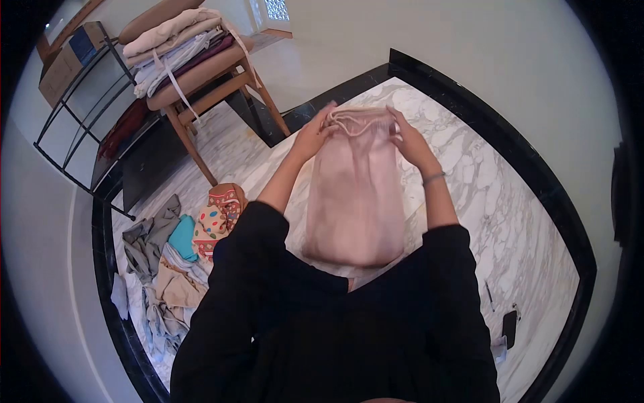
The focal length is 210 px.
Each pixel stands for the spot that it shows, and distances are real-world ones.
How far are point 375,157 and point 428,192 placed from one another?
180 mm

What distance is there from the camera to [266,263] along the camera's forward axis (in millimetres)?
365

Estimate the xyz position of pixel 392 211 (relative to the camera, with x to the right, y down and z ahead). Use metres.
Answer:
(0.212, 0.041, 0.529)

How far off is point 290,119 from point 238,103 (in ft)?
1.366

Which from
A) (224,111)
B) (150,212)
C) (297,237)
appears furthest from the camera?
(224,111)

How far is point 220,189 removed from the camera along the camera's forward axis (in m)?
0.801

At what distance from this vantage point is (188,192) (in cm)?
84.4

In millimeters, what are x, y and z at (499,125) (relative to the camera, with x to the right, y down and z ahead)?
(1057, -402, 763)

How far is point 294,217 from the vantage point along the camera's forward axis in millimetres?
735

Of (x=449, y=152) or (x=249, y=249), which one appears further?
(x=449, y=152)

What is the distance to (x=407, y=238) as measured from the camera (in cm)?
65.5

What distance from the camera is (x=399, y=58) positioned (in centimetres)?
103.1

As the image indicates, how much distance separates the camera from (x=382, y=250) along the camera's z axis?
0.538 metres

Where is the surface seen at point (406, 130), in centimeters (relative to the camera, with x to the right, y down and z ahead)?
(20.0, -14.3, 40.1)

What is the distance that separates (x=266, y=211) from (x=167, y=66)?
0.524 metres

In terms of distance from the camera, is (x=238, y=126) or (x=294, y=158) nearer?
(x=294, y=158)

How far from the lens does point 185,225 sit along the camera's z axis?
719mm

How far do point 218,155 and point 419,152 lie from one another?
879 mm

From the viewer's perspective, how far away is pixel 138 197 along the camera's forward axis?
2.775ft

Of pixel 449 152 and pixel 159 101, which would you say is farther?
pixel 449 152

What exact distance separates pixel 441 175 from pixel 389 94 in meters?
0.829

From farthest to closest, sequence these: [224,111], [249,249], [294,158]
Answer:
[224,111] > [294,158] > [249,249]

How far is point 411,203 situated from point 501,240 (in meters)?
0.453
